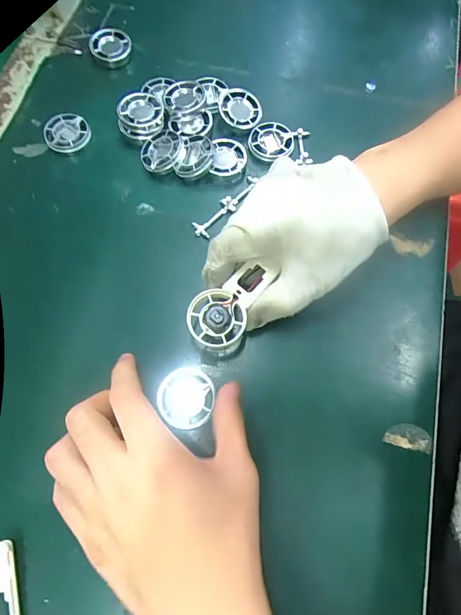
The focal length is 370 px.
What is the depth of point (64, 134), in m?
0.320
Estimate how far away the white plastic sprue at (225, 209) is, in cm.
30.3
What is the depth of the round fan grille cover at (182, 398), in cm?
24.7
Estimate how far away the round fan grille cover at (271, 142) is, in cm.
31.9
